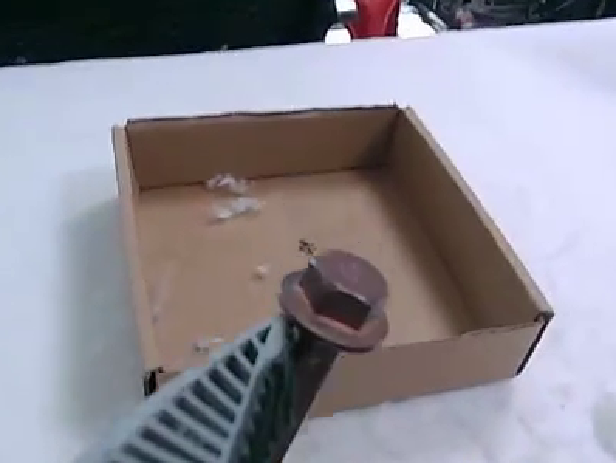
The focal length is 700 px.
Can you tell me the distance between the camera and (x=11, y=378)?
29.2 cm

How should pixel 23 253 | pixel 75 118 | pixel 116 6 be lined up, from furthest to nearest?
pixel 116 6 > pixel 75 118 > pixel 23 253

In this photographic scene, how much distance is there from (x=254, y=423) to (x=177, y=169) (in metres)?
0.287

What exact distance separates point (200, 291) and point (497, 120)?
244mm

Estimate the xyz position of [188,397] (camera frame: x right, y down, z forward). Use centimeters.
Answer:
(-1.7, 2.4, 10.3)

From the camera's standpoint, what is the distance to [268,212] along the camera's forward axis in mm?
374

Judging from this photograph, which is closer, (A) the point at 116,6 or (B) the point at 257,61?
(B) the point at 257,61

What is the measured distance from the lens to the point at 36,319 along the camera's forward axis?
0.316m

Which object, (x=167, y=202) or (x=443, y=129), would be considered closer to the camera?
(x=167, y=202)

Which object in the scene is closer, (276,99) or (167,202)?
(167,202)

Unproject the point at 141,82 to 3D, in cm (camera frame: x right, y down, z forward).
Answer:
(-11.3, -10.1, 47.7)

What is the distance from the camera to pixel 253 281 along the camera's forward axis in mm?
336

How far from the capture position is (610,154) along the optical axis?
0.438 m

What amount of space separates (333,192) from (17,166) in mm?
179

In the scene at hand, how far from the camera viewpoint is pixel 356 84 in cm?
48.8

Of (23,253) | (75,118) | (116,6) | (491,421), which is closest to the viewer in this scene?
(491,421)

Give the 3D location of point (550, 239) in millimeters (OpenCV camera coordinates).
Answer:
(130, 4, 371)

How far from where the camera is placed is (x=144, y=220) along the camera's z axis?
36.5 centimetres

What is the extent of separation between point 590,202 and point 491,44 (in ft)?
0.667

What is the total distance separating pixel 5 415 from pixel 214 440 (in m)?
0.214

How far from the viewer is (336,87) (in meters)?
0.485

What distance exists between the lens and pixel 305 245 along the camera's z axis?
1.170 ft

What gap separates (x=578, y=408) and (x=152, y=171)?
0.773 feet
